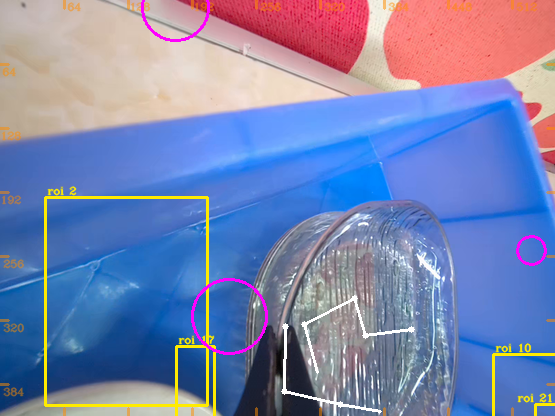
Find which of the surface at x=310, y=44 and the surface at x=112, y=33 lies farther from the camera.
the surface at x=310, y=44
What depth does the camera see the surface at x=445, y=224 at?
about 7.1 inches
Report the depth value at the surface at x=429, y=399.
about 5.8 inches
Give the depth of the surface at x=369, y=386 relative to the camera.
about 5.2 inches
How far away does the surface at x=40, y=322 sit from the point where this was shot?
about 3.9 inches
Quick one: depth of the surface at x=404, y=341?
about 5.8 inches
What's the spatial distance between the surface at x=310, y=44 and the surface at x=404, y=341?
about 9.3 inches
